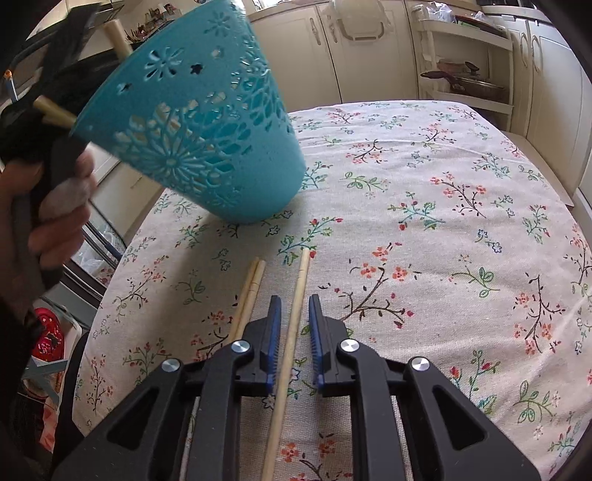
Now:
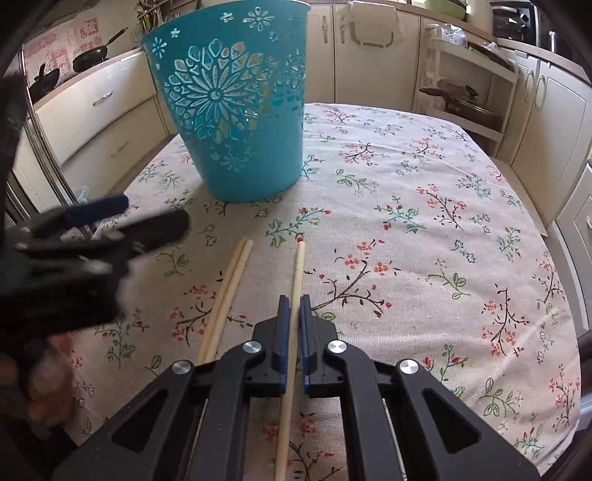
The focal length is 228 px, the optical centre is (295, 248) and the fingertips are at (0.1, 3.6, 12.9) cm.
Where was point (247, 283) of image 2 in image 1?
[261, 305]
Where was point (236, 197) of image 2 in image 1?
[246, 218]
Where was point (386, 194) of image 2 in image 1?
[399, 191]
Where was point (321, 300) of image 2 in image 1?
[337, 316]
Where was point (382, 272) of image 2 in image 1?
[401, 278]
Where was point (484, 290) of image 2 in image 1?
[514, 282]
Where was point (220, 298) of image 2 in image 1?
[236, 322]
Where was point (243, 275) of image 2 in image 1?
[257, 298]
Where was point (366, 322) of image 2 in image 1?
[385, 334]
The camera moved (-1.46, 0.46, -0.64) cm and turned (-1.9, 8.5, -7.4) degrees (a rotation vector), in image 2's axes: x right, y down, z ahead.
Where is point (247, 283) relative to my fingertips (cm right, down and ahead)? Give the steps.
Same point in image 1: (261, 305)
Lens distortion: small
With the camera's turn undone = (261, 305) rotated by (1.9, -8.5, 7.4) degrees = (219, 292)
Parallax in x = 219 − 247 = -28 px
Pixels from centre = 219 − 295 = -76 px
Depth = (focal length × move right − pixels from centre × move ahead) ÷ parallax = (228 × (-1.46) − (-76) × (-0.64)) ÷ (-28) = (-332.88 − 48.64) ÷ (-28) = -381.52 ÷ (-28) = 13.6 cm
Right of the camera ≈ -3.0 cm
Down from the camera ≈ 2.2 cm
From the fingertips = (right, down, depth) − fingertips = (-3.0, 2.2, 13.6) − (0.1, 3.6, 12.9) = (-3.1, -1.4, 0.7) cm
Between the fingers? maybe
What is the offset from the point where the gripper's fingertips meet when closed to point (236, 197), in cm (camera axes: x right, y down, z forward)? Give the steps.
Same point in image 1: (246, 218)
Lens distortion: small
With the camera's turn undone = (246, 218) rotated by (1.9, -8.5, 7.4) degrees = (214, 200)
Parallax in x = 214 − 236 = -22 px
Pixels from centre = 214 − 295 = -81 px
Depth = (focal length × move right − pixels from centre × move ahead) ÷ parallax = (228 × (-1.46) − (-81) × (-0.64)) ÷ (-22) = (-332.88 − 51.84) ÷ (-22) = -384.72 ÷ (-22) = 17.5 cm
Right of the camera ≈ -4.7 cm
Down from the camera ≈ -4.0 cm
From the fingertips = (right, down, depth) − fingertips = (-4.7, -4.0, 17.5) − (0.1, 3.6, 12.9) = (-4.8, -7.6, 4.6) cm
Between the fingers? no
